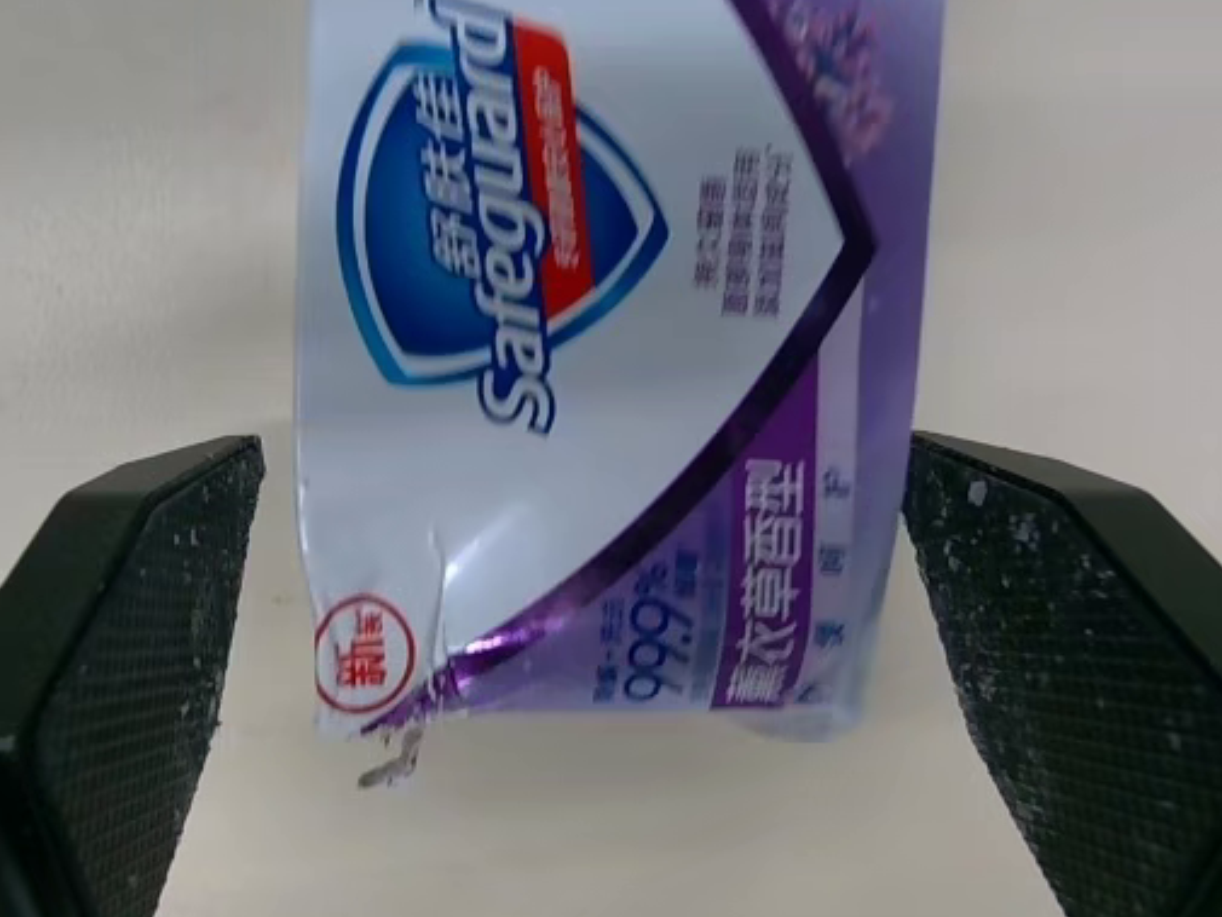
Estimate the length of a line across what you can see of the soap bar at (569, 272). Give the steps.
Real size ≈ 6.2 cm
Edges: (302, 266), (921, 281)
Size in the image = √((921 − 302)² + (281 − 266)²) = 619 px
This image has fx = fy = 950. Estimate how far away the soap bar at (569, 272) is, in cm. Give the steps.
Distance from the camera = focal length × real size ÷ size in the image = 950 × 6.2 ÷ 619 = 9.5 cm
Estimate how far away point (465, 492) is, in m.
0.095
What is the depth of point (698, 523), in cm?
9.4
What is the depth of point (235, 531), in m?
0.096
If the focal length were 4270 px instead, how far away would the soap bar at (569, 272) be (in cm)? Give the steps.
Distance from the camera = focal length × real size ÷ size in the image = 4270 × 6.2 ÷ 619 = 42.8 cm
